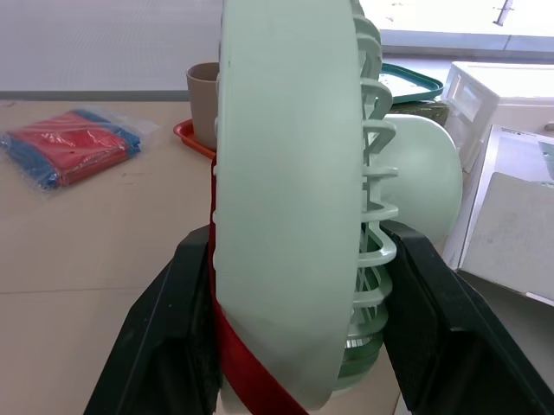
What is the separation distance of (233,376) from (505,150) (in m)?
0.40

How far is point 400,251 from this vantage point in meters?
0.07

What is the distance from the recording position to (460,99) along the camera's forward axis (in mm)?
465

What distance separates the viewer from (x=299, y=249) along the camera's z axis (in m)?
0.06

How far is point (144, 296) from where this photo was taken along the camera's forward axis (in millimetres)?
64

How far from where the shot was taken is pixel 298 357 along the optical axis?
6.1 cm

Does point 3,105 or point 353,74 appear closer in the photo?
point 353,74

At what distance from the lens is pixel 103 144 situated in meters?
0.44

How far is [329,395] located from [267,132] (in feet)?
0.17

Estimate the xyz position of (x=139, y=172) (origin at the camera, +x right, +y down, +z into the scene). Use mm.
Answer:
(-181, -46, 445)

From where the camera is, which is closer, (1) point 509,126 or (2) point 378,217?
(2) point 378,217

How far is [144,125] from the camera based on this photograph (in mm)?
548

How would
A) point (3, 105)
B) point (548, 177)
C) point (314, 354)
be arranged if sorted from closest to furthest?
1. point (314, 354)
2. point (548, 177)
3. point (3, 105)

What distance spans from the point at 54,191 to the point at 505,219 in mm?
458

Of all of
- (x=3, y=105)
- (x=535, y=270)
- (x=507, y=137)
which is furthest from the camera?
(x=3, y=105)

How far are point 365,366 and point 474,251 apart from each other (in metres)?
0.19

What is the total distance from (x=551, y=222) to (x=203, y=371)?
25.8 centimetres

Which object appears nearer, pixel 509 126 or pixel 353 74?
pixel 353 74

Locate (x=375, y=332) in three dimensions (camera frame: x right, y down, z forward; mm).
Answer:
(21, 27, 73)

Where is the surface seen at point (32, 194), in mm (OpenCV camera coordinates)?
(-291, -15, 398)

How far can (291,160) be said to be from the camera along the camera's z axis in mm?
59

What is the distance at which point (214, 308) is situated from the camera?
0.07 meters
